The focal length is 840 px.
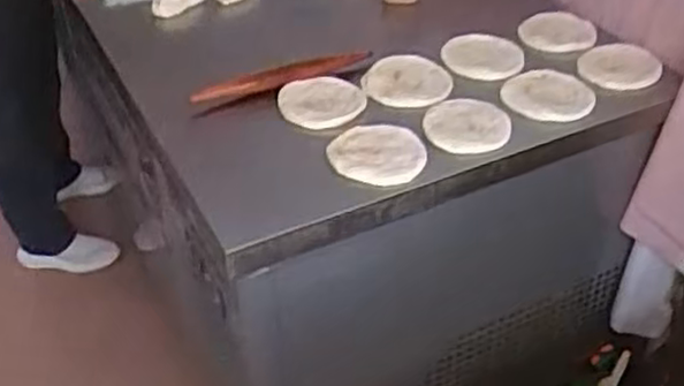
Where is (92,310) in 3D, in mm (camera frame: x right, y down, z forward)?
(-640, 302, 2188)

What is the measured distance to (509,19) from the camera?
4.770 feet

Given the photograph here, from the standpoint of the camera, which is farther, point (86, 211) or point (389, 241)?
point (86, 211)

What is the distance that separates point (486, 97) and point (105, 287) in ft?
4.351

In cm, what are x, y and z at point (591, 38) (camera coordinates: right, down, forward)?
(39.8, -24.6, 131.2)

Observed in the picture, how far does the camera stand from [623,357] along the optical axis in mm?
1538

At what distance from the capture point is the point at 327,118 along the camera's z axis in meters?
1.237

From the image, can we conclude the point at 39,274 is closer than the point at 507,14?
No

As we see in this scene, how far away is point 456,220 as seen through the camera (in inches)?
48.20

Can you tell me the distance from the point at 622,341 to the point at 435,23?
0.679 metres

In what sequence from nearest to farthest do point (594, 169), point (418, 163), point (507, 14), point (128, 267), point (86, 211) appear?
point (418, 163) < point (594, 169) < point (507, 14) < point (128, 267) < point (86, 211)

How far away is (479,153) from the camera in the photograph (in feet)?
3.810

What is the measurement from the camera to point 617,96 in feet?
4.064

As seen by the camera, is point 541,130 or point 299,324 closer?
point 541,130

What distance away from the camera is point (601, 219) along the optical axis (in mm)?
1349

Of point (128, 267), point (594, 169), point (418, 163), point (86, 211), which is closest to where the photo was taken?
point (418, 163)

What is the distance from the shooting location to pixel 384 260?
1312 mm

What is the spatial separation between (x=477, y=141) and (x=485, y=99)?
0.277 ft

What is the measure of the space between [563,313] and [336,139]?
0.611 meters

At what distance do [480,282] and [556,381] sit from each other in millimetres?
387

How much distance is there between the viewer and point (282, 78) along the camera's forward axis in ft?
4.267

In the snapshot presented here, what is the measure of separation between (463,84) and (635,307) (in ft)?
1.841

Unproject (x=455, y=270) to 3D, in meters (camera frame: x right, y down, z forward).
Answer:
(0.180, 0.122, 1.318)
